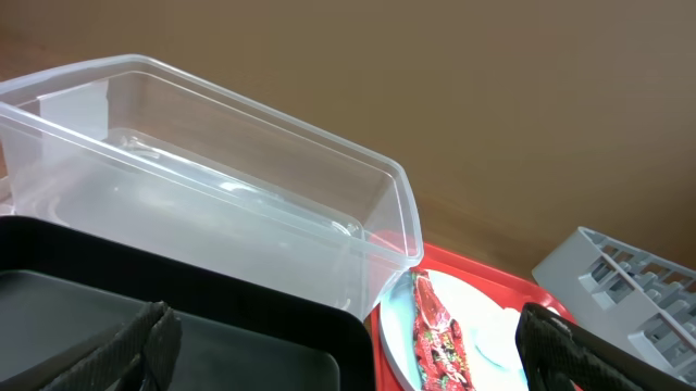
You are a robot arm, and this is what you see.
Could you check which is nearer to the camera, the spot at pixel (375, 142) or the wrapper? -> The wrapper
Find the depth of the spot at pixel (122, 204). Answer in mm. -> 267 mm
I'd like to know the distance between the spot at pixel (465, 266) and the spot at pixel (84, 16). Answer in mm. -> 659 mm
